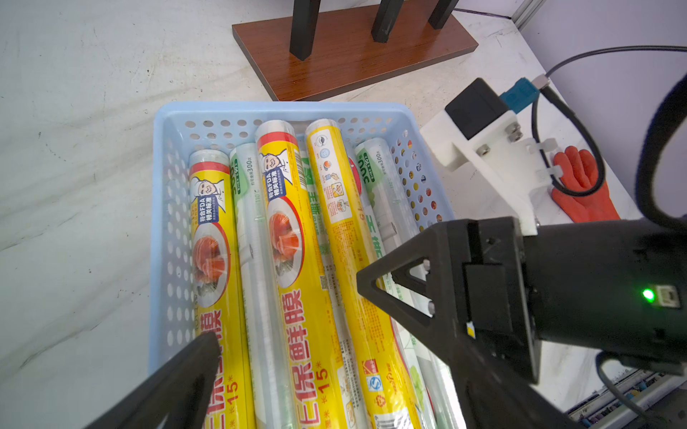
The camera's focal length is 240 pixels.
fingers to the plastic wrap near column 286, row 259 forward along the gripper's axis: 0.089 m
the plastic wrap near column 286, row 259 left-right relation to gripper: Left
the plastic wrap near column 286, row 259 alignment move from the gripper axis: Left 0.040 m; down 0.028 m
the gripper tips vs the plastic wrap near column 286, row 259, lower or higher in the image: Lower
